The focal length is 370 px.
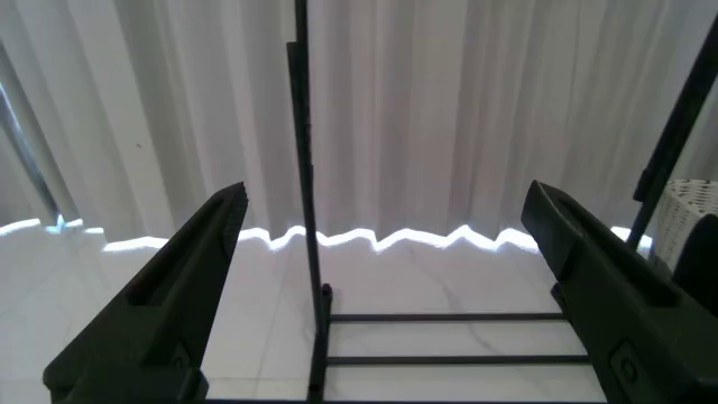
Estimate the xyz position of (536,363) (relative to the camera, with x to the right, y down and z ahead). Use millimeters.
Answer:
(454, 402, 907)

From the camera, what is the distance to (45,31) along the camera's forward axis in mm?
941

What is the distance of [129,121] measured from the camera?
3.424 feet

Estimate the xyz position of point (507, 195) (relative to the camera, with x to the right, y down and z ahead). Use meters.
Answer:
(0.491, -0.024, 1.175)

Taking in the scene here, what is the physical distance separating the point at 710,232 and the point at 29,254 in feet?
6.053

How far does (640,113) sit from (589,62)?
242mm

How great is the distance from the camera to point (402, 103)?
41.75 inches

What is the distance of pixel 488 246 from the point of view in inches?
49.76

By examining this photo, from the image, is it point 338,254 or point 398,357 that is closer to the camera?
point 398,357

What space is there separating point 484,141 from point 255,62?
0.711 m

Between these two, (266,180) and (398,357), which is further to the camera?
(266,180)

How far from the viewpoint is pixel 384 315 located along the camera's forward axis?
1040mm

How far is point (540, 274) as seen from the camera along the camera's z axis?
1.178 m

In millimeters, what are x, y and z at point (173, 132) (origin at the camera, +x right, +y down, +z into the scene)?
(-549, -212, 1093)

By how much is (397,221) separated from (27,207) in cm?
139.7

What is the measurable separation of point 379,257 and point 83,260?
1003 millimetres

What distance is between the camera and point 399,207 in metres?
1.199

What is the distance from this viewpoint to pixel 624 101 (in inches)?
41.86

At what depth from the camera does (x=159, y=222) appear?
1.213m

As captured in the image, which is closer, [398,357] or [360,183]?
[398,357]

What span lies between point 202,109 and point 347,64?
0.439 metres
